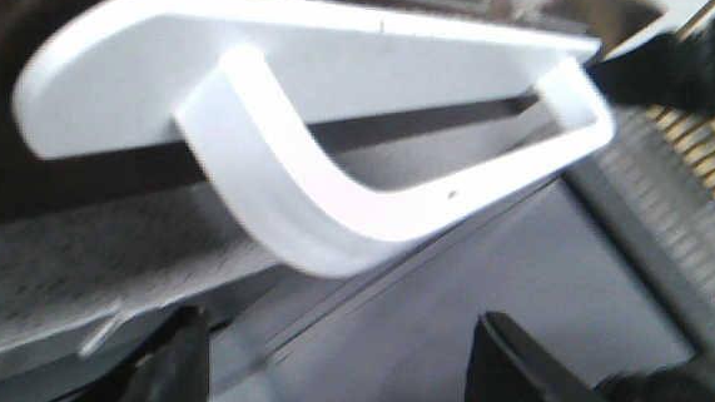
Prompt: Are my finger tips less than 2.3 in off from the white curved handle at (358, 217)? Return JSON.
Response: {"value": true}

